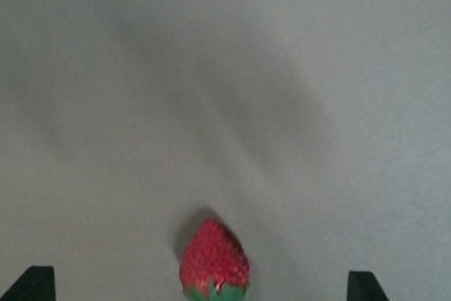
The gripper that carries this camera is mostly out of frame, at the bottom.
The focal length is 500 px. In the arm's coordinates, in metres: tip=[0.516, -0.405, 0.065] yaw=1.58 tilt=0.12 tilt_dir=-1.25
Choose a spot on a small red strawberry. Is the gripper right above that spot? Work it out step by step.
Small red strawberry: pixel (213, 272)
Where the gripper would land: (225, 232)
Gap right in the picture ≈ -0.003 m
Gap up in the picture ≈ -0.012 m
Picture right, in the arm's axes = (cos(yaw), sin(yaw)) = (cos(1.58), sin(1.58)) = (-0.009, 1.000)
Picture up, in the arm's axes = (-sin(yaw), cos(yaw)) = (-1.000, -0.009)
Move = gap right × picture right + gap up × picture up = -0.003 × (-0.009, 1.000) + (-0.012) × (-1.000, -0.009) = (0.012, -0.003) m
Target = tip + move = (0.516, -0.405) + (0.012, -0.003) = (0.528, -0.408) m
Distance to move = √(0.012² + (-0.003)²) = 0.012 m
Lined up (within 0.02 m)? 0.012 < 0.02, so yes
